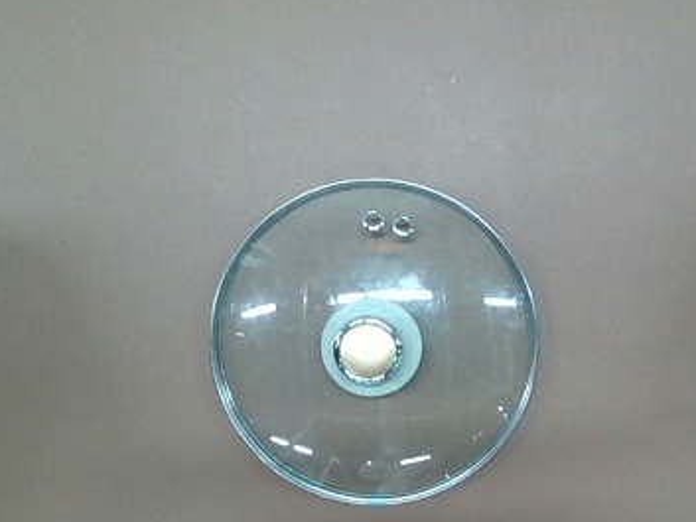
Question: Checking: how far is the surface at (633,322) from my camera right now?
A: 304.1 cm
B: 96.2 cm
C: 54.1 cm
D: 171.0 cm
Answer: C

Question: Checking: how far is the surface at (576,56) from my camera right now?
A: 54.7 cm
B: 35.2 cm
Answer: A

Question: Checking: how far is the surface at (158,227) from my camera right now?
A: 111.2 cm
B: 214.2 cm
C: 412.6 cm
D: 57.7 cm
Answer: D

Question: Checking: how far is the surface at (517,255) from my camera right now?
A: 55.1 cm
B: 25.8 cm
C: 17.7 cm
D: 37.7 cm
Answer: A

